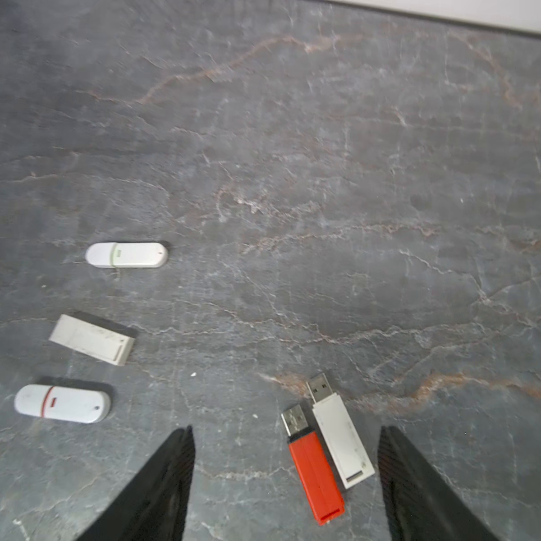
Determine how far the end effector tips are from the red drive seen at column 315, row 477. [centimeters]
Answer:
8.8 cm
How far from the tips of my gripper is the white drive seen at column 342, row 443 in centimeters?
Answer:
8.8 cm
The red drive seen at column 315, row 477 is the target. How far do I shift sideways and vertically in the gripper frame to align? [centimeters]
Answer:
right by 1.5 cm, then down by 7.9 cm
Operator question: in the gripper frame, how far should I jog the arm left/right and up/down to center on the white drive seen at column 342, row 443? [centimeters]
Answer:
right by 3.0 cm, then down by 6.7 cm
